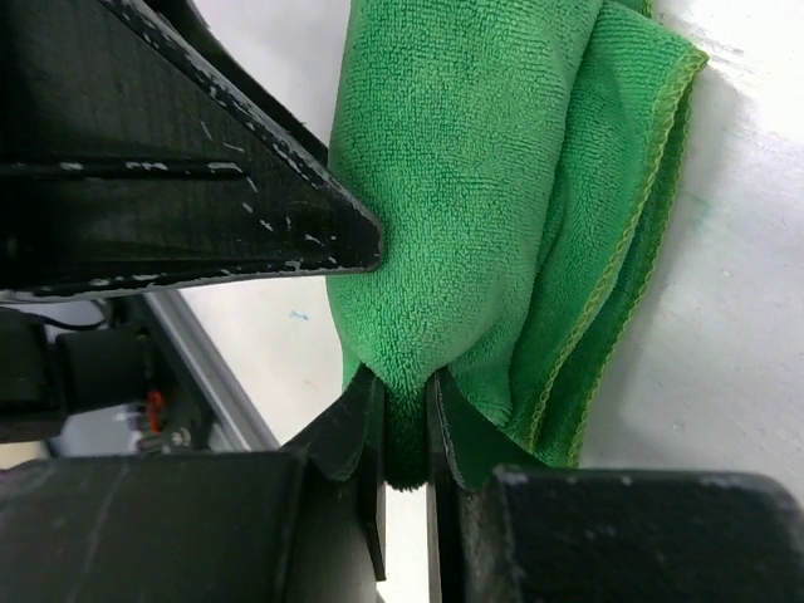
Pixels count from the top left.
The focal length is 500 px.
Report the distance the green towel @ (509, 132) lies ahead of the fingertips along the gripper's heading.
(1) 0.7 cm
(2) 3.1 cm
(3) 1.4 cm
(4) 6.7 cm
2
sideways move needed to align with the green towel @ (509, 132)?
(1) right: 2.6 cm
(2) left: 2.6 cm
1
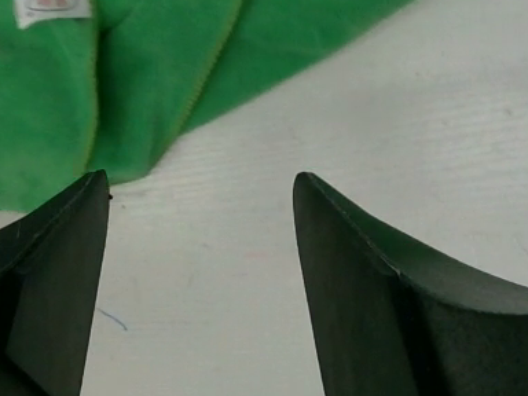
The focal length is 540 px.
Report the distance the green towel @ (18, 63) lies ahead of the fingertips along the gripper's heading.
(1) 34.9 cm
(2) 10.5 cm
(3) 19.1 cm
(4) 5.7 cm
2
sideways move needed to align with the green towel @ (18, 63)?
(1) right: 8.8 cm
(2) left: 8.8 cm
2
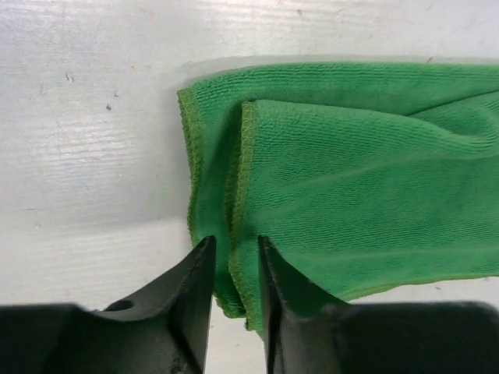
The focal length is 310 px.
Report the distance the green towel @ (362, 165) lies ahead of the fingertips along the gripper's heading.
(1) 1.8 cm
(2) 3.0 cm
2
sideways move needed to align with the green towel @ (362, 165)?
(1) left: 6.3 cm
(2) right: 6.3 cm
2
